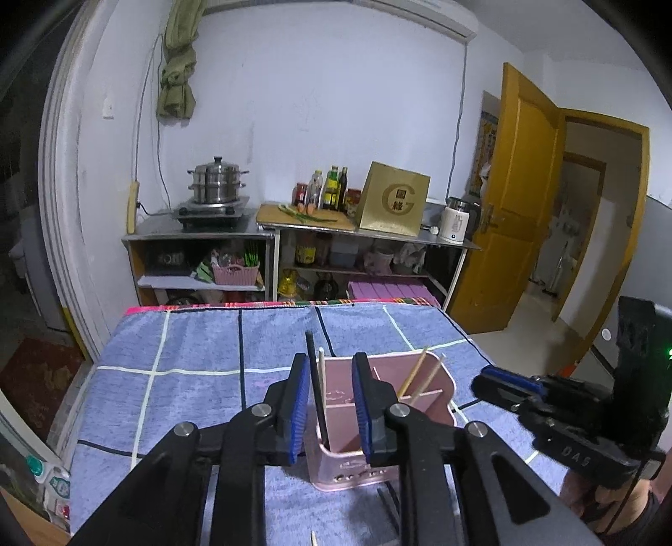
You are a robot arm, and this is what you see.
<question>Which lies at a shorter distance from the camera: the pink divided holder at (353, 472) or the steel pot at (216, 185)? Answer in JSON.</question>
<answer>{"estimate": "pink divided holder"}</answer>
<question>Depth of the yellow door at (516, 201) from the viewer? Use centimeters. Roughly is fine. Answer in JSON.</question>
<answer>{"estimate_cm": 127}</answer>
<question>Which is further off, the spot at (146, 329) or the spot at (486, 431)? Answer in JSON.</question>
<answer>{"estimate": "spot at (146, 329)"}</answer>
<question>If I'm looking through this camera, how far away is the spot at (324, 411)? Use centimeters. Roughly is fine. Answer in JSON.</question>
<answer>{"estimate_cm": 21}</answer>
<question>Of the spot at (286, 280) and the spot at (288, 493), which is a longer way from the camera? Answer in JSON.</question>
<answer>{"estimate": "spot at (286, 280)"}</answer>
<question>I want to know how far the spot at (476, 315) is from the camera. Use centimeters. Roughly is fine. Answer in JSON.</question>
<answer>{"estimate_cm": 167}</answer>
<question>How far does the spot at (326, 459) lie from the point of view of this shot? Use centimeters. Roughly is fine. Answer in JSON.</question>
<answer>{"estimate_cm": 20}</answer>
